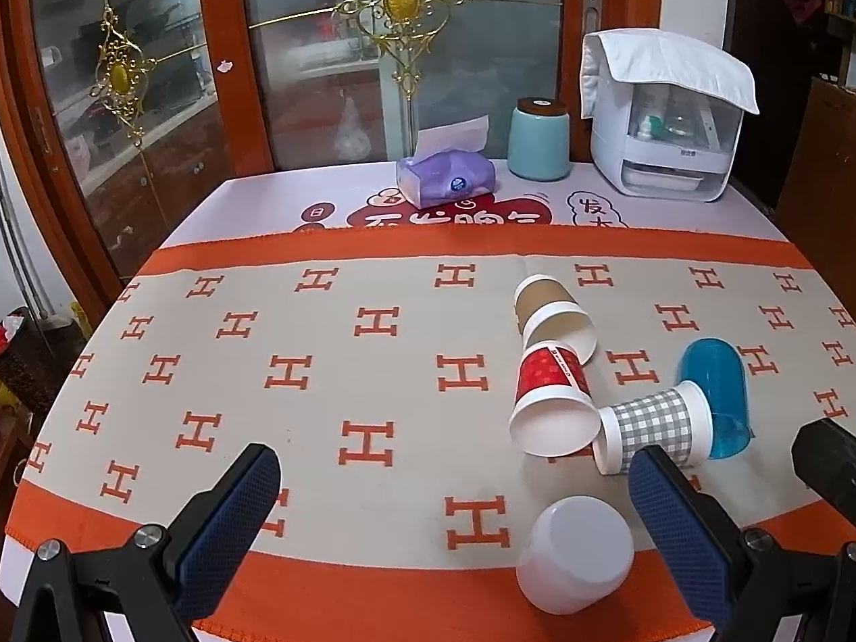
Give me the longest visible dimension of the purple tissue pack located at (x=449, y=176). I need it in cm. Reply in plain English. Looks like 15.4 centimetres.
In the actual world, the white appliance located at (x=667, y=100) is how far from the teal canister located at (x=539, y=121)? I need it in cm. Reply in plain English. I get 22.6 centimetres.
